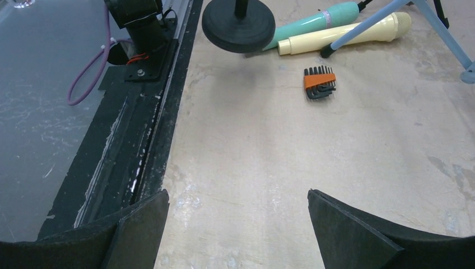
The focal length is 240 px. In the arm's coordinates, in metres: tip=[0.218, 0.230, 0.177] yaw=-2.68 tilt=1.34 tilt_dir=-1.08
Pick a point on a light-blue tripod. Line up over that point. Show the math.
Light-blue tripod: at (441, 29)
Going straight down, the gripper lands at: (253, 249)
Error right in the image: about 0.270 m
Error up in the image: about 0.249 m
Image right, in the arm's axes = (cos(yaw), sin(yaw)) = (cos(-2.68), sin(-2.68)) = (-0.895, -0.445)
Image up, in the arm's axes = (-sin(yaw), cos(yaw)) = (0.445, -0.895)
Move = error right * image right + error up * image up = 0.270 * (-0.895, -0.445) + 0.249 * (0.445, -0.895) = (-0.131, -0.343) m
New position = tip + move = (0.218, 0.230) + (-0.131, -0.343) = (0.087, -0.113) m
Distance to move = sqrt((-0.131)^2 + (-0.343)^2) = 0.367 m
Lined up to begin with (within 0.02 m)? 0.367 >= 0.02, so no
